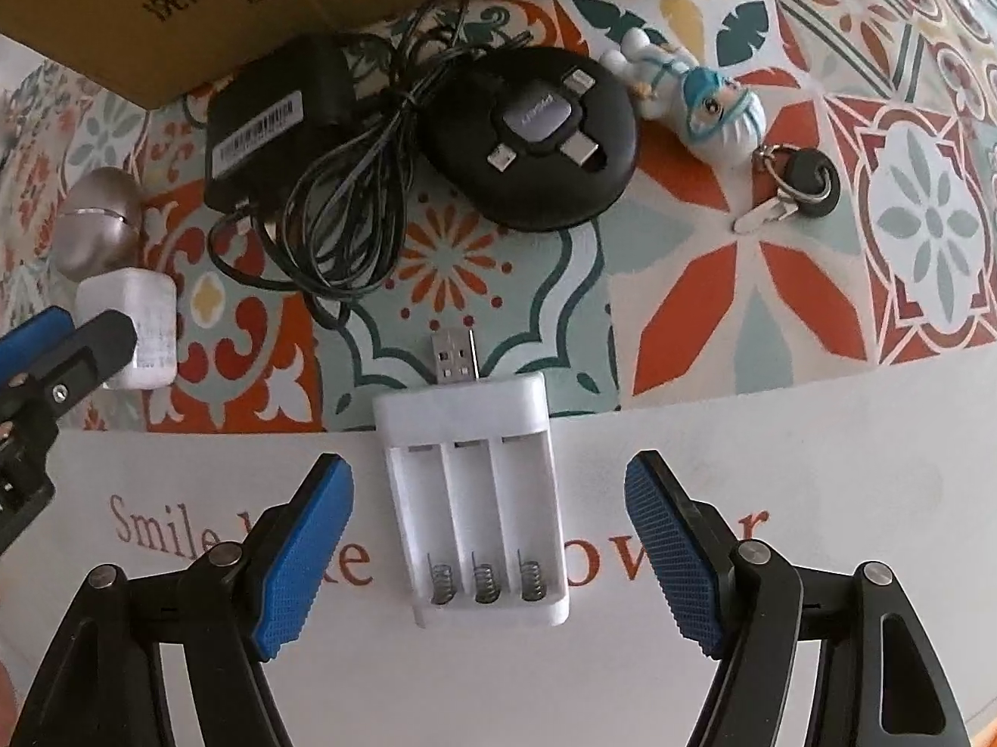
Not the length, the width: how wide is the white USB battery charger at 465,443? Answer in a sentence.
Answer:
It measures about 4.7 cm.
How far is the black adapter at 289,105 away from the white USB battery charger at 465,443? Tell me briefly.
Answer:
Straight line: 10.9 cm.
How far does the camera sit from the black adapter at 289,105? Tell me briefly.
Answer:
Somewhere near 11.0 cm.
